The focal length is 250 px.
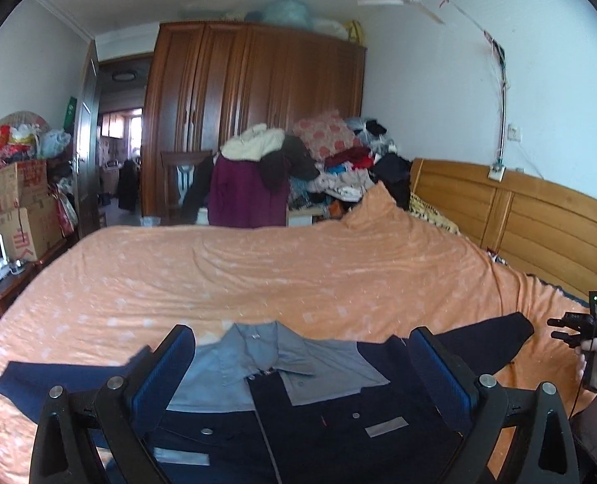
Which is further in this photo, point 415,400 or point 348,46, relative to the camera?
point 348,46

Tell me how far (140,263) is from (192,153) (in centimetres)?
137.0

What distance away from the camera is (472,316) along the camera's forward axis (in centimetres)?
59.7

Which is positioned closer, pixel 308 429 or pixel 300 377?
pixel 308 429

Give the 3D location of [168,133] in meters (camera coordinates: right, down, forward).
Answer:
(-1.083, -0.921, 1.791)

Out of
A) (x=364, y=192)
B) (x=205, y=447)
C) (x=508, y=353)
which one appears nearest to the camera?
(x=205, y=447)

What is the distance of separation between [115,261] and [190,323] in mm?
494

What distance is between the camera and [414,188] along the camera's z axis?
5.176 feet

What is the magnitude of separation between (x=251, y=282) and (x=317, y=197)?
1.14m

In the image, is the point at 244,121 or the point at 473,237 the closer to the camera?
the point at 473,237

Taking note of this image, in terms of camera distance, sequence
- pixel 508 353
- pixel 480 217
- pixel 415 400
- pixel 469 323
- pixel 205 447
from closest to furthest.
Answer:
pixel 205 447, pixel 415 400, pixel 508 353, pixel 469 323, pixel 480 217

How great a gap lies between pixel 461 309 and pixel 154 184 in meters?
2.23

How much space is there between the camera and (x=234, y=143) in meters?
1.52

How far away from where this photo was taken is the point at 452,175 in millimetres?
1285

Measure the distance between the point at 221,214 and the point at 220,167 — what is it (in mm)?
297

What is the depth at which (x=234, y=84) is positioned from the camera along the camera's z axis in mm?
1821

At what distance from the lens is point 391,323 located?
0.61m

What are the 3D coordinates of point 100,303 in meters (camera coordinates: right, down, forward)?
(-0.538, 0.157, 0.521)

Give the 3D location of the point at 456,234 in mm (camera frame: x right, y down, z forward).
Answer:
(743, -43, 1037)

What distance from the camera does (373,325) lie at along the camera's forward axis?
0.60m

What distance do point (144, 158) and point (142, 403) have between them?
2.26 metres

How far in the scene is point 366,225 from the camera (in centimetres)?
137.2

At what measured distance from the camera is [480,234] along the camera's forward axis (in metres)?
1.08
